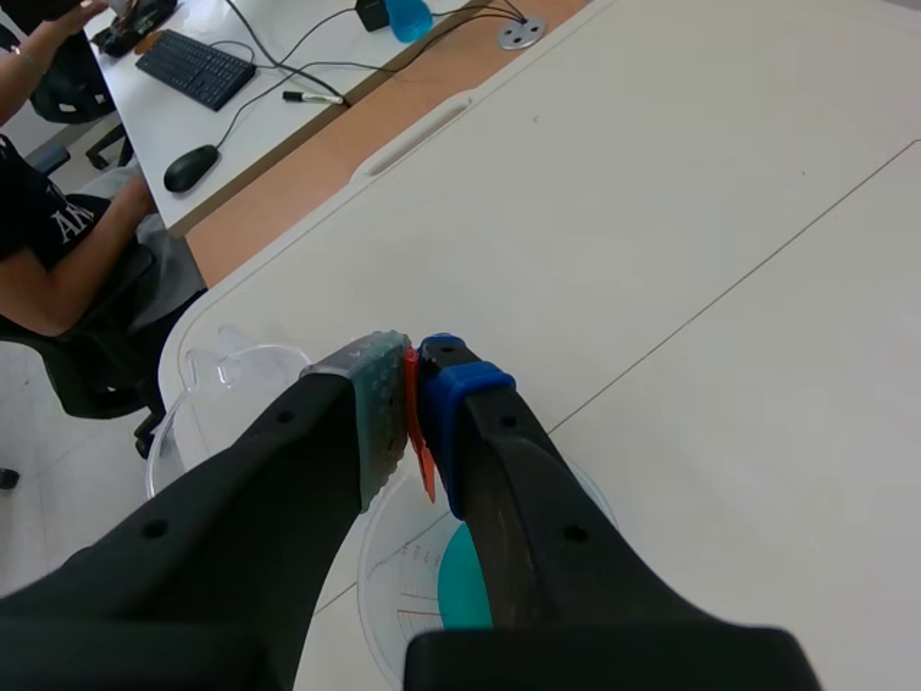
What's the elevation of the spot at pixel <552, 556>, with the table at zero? 0.218 meters
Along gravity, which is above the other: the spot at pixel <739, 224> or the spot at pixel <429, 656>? the spot at pixel <429, 656>
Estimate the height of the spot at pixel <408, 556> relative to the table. 0.000 meters
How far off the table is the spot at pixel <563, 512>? 0.213 meters
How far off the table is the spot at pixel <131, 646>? 0.243 meters
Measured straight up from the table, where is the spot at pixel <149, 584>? 0.235 meters
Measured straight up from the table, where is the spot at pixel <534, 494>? 0.211 meters
